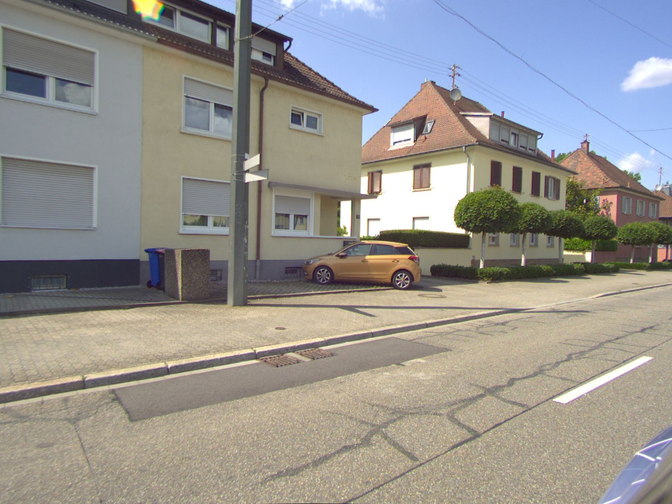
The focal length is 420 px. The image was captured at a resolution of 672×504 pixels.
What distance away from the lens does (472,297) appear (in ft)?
40.8

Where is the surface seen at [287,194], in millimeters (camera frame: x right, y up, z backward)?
(-1749, 1955, -14688)

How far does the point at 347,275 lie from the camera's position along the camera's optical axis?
13.6 meters

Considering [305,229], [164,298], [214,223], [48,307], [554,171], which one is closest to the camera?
[48,307]

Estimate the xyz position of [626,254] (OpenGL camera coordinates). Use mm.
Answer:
(25878, -222, -38670)

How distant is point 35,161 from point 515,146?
25.3 m

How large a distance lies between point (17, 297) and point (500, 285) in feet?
50.4

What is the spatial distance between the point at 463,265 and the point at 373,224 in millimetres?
10810

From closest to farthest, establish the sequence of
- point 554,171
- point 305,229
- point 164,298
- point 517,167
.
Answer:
point 164,298 < point 305,229 < point 517,167 < point 554,171

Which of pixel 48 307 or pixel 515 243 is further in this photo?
pixel 515 243

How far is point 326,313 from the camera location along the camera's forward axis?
338 inches

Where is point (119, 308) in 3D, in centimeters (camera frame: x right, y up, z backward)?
(-438, -110, -820)

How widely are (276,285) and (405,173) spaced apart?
1608 cm

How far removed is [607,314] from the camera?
1031cm

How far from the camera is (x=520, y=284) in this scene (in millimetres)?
16844

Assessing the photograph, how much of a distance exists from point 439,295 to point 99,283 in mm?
9182

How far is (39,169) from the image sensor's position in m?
9.80

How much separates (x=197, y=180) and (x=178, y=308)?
17.2ft

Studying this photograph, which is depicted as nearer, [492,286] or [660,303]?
[660,303]

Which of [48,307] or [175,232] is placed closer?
[48,307]

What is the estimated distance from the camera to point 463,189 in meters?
23.1

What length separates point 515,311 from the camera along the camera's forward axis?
1061 cm

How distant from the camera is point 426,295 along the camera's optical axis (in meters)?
11.8
